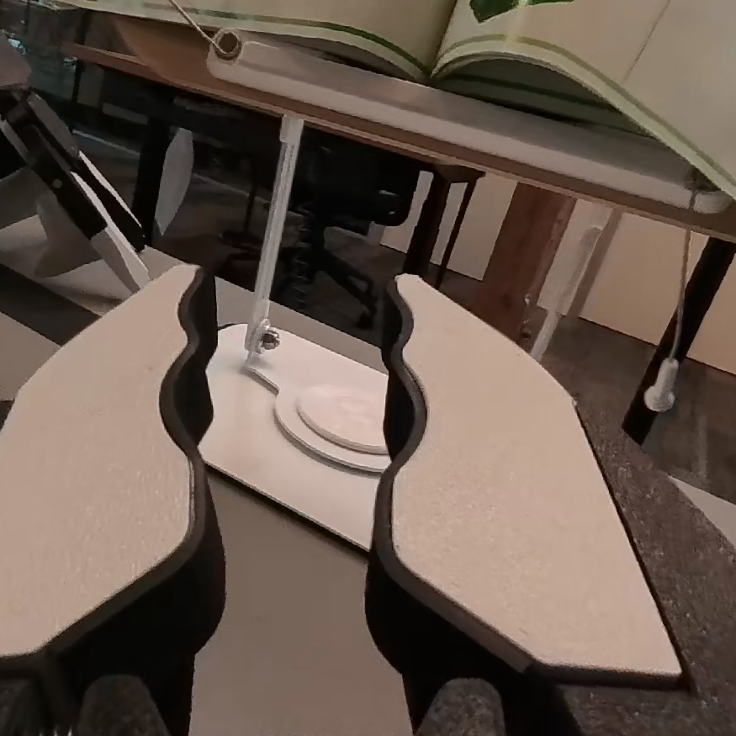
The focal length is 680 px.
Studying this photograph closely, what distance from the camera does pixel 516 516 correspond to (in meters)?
0.080

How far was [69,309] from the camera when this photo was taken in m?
0.391

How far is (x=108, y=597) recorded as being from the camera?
66mm

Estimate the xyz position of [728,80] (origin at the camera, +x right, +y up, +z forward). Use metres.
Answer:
(0.114, 0.094, 0.230)

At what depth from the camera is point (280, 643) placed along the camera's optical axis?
218 mm

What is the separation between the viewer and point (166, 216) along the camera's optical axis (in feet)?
8.215

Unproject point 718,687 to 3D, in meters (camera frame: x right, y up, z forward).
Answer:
(0.030, -0.028, 0.066)

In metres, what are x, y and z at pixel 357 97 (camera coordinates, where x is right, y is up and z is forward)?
(-0.007, 0.107, 0.263)

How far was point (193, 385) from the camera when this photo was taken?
9.7 cm

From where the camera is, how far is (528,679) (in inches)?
2.59

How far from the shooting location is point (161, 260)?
525mm

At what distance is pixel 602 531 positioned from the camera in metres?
0.080
